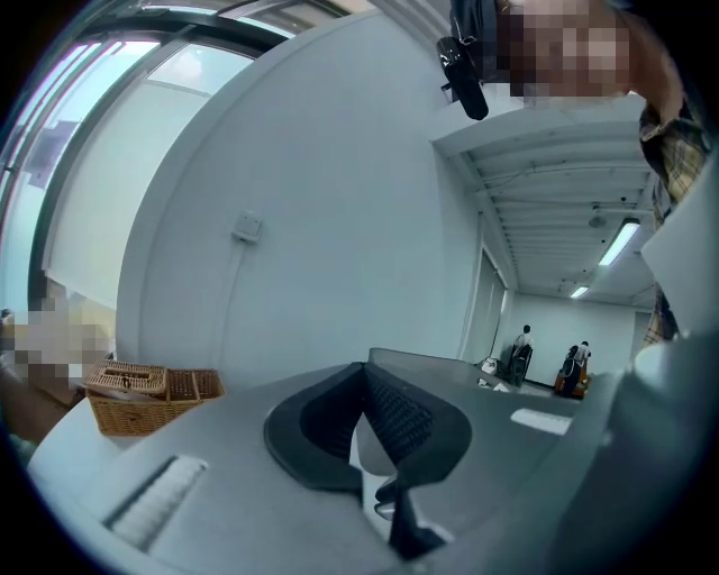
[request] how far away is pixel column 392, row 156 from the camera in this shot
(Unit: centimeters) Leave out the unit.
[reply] 79.2
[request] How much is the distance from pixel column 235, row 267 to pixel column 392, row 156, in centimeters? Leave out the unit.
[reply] 92.2
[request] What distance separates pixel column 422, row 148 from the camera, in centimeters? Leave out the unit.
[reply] 94.8
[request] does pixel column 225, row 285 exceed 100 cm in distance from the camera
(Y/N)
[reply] N
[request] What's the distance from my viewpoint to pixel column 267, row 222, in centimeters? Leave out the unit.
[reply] 50.5
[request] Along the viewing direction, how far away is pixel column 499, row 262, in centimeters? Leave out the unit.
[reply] 257.8
